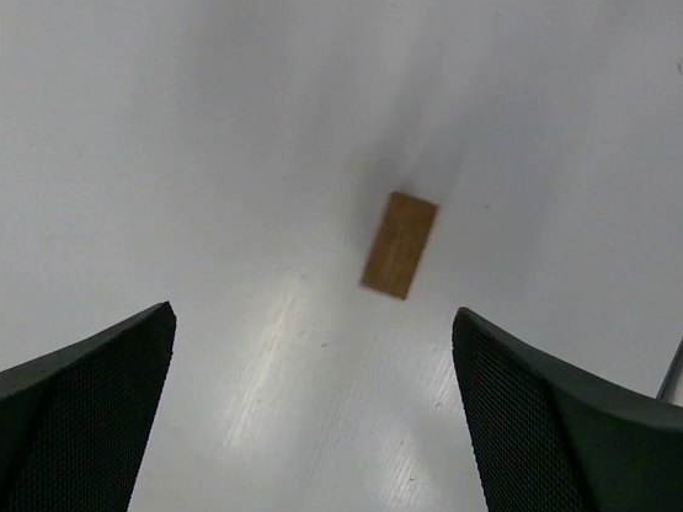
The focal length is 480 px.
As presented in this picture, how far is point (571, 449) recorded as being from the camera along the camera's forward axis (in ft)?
0.25

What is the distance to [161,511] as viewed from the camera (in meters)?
0.44

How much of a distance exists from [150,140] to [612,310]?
428mm

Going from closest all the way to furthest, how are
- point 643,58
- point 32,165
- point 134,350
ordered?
point 134,350 → point 643,58 → point 32,165

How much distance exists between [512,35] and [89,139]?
38.2 cm

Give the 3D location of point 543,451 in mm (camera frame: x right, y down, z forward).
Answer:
(35, 34, 85)

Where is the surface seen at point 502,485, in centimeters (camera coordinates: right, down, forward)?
(3.6, 5.2, 10.9)

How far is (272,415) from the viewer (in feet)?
1.42

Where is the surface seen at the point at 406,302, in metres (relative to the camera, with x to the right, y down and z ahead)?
(0.056, 0.040, 0.421)

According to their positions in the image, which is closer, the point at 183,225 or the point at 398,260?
the point at 398,260

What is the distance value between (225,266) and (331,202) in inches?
4.34

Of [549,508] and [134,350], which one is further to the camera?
[134,350]

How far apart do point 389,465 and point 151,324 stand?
1.166ft

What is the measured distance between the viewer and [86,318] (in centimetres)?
43.7

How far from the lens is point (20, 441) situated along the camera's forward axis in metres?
0.08

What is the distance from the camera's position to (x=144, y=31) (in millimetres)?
421

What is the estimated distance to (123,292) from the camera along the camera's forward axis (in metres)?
0.43

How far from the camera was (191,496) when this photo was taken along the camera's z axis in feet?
1.44

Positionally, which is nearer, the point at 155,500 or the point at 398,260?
the point at 398,260

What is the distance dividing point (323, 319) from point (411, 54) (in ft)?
0.79

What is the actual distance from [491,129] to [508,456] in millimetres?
352

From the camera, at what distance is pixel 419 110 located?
41.2 cm

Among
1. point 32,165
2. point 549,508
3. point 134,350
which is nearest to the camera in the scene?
point 549,508
